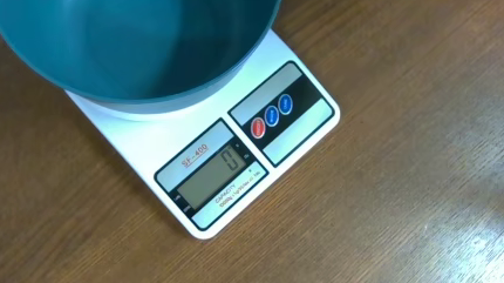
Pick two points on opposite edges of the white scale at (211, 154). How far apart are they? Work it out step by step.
Actual size: about 15.1 cm
Opposite edges: (135, 169), (281, 41)
Size in pixels = sqrt((281 - 135)^2 + (169 - 41)^2) = 194 px
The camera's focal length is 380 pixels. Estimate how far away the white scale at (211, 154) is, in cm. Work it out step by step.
Depth = focal length * actual size / size in pixels = 380 * 15.1 / 194 = 29.6 cm
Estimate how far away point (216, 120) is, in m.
0.287
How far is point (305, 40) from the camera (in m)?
0.327
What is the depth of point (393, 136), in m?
0.320
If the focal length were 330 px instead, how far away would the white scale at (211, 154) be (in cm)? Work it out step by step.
Depth = focal length * actual size / size in pixels = 330 * 15.1 / 194 = 25.7 cm
